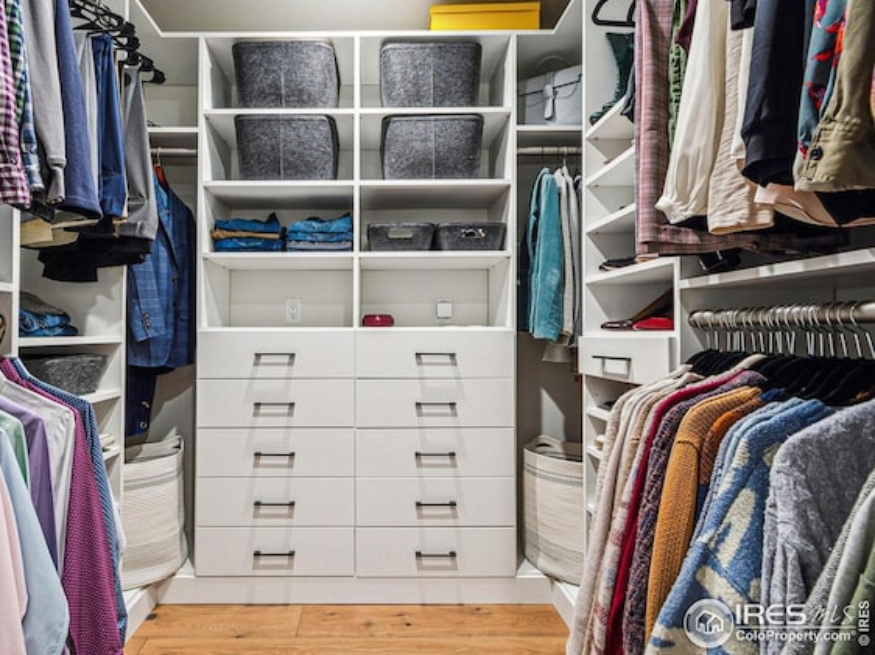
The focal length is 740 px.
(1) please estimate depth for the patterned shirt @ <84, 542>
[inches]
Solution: 66.9 in
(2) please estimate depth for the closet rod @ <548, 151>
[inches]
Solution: 118.8 in
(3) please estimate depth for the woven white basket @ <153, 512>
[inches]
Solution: 110.0 in
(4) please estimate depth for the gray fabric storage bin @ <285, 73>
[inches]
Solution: 111.8 in
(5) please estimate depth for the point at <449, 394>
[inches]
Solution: 112.4 in
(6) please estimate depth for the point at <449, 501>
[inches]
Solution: 111.9 in
